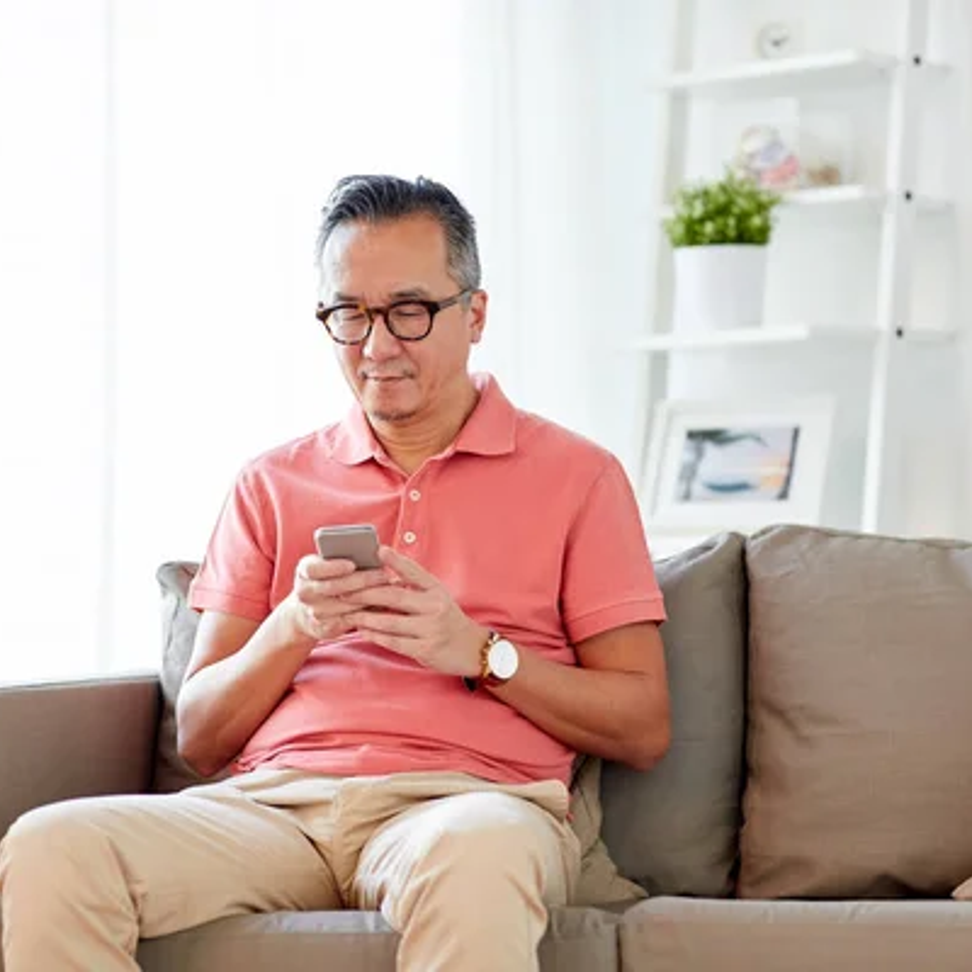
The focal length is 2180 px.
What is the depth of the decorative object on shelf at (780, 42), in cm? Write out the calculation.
Edges: (753, 40), (801, 40)
True size ≈ 8.1 cm
Size in pixels = 801 - 753 = 48 px
Distance = focal length × true size / size in pixels = 2180 × 8.1 / 48 = 367.9 cm
